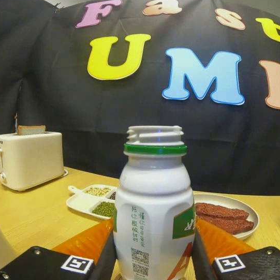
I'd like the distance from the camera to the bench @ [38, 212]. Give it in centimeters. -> About 27.6 centimetres.
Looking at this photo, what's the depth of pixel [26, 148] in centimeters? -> About 37.9 centimetres.
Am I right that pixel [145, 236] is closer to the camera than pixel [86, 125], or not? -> Yes.
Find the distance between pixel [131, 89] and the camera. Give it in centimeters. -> About 62.8 centimetres.
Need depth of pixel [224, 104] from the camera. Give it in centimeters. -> About 54.1 centimetres.
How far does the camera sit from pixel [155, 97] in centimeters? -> About 60.5 centimetres.
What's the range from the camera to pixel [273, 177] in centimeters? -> About 50.1 centimetres.
